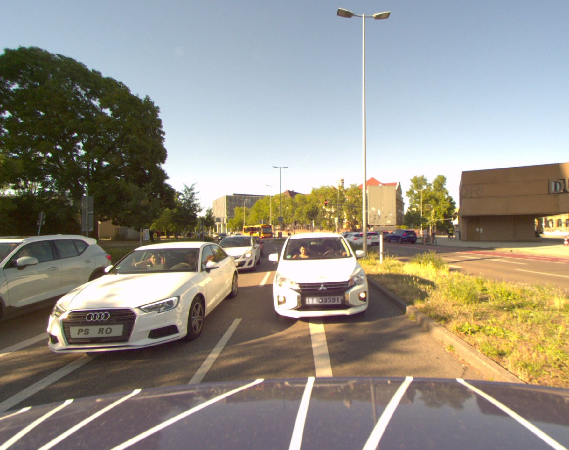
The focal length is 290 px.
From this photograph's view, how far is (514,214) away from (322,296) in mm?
31479

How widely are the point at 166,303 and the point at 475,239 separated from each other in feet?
119

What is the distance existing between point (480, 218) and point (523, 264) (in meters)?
22.8

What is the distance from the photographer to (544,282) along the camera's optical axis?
26.4 ft

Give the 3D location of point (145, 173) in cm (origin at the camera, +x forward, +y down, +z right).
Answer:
(3175, -529, -1412)

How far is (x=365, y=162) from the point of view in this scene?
13978mm

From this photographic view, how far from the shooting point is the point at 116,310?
3761 millimetres

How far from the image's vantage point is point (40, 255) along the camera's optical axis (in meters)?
6.12

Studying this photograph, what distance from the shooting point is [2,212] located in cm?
1150

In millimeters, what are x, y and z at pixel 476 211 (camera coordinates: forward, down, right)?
(28337, -1367, 20092)

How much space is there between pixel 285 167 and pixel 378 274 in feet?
135

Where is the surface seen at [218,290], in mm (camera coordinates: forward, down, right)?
(5660, 1260, -1222)

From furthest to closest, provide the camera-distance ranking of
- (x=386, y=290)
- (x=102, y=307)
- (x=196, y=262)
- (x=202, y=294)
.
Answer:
(x=386, y=290) → (x=196, y=262) → (x=202, y=294) → (x=102, y=307)

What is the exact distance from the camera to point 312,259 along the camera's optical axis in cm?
743

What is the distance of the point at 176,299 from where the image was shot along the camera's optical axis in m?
4.10

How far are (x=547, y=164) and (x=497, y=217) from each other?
22.9 feet

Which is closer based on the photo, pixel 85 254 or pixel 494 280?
pixel 85 254

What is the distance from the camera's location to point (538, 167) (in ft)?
84.2

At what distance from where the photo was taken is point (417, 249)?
73.6 feet

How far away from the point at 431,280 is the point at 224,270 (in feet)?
19.0

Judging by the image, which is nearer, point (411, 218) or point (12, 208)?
point (12, 208)

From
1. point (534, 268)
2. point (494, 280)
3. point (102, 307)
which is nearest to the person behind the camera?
point (102, 307)

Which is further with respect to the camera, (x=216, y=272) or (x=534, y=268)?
(x=534, y=268)
